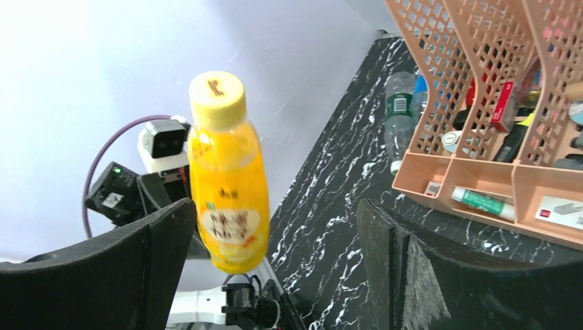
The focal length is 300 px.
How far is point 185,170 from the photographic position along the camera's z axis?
0.38m

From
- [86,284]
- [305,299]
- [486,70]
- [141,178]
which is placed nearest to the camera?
[86,284]

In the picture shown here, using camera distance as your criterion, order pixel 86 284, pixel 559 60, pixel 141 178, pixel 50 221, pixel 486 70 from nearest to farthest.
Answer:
pixel 86 284, pixel 141 178, pixel 559 60, pixel 486 70, pixel 50 221

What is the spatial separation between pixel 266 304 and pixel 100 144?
0.56 metres

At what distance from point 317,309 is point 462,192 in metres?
0.38

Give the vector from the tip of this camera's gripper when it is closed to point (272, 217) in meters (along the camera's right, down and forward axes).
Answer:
(-0.051, 0.137, 0.779)

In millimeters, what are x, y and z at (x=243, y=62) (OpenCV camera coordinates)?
(-129, -280, 788)

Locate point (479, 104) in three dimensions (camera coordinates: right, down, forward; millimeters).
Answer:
(283, -96, 446)

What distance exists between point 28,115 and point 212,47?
43.7 cm

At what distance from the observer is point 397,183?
0.48 m

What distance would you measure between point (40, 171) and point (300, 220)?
63.8cm

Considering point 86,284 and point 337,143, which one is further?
point 337,143

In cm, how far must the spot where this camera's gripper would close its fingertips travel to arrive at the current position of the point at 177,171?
26.0

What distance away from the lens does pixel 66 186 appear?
2.399 ft

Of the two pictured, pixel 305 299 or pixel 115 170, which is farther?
pixel 305 299

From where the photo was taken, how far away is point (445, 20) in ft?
1.54

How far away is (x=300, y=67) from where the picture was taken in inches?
33.34

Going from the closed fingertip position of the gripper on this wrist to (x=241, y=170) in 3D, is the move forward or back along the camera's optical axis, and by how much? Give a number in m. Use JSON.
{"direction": "forward", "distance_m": 0.056}

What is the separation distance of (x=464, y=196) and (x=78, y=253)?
0.44 metres

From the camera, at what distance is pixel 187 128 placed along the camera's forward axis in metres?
0.37

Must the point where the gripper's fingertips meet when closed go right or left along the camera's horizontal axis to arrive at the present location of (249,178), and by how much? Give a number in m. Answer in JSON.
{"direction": "left", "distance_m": 0.021}

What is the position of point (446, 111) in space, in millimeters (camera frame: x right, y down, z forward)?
(263, -96, 503)

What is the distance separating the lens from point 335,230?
0.68 meters

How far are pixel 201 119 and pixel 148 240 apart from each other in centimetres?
11.1

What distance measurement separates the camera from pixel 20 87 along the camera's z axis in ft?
2.07

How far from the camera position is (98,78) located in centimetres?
68.0

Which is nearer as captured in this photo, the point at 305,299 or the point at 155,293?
the point at 155,293
